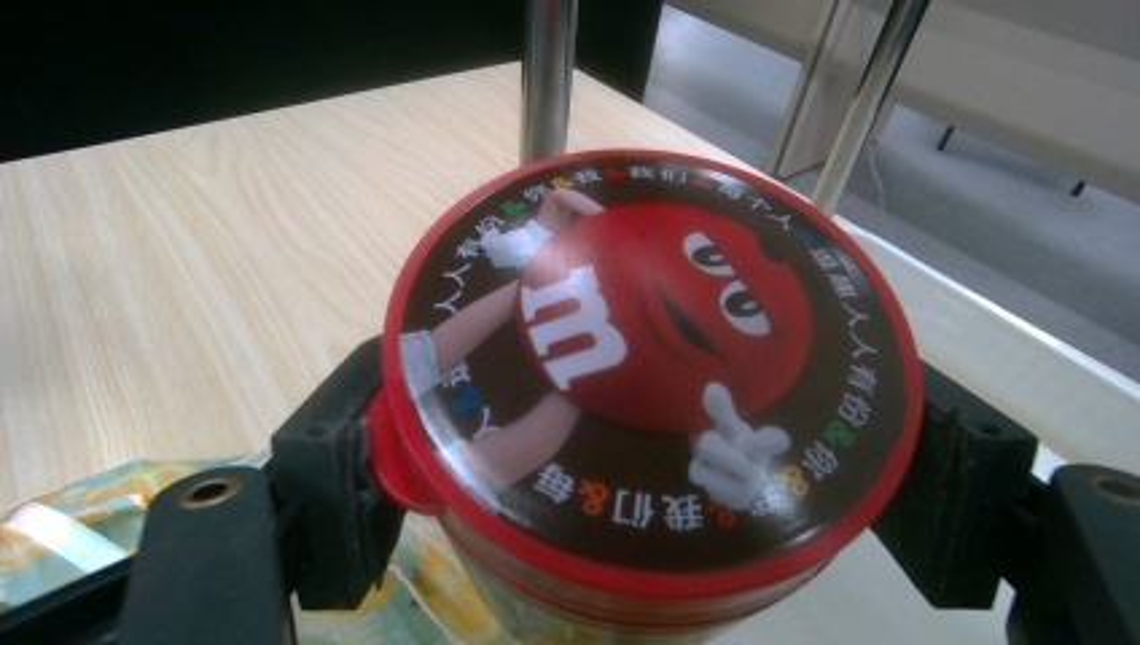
For the red lid, the width is 66 mm.
Seen from the camera, the red lid lies at a depth of 68 mm.
